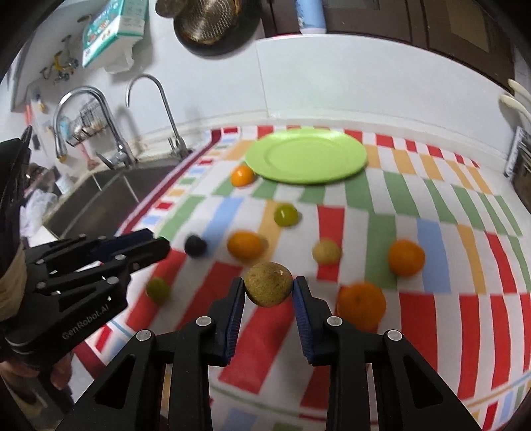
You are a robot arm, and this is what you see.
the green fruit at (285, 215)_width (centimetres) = 3
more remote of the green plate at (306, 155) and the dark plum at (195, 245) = green plate
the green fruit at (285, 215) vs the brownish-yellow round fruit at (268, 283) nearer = brownish-yellow round fruit
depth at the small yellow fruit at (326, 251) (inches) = 7
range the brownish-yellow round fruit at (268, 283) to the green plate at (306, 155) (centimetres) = 30
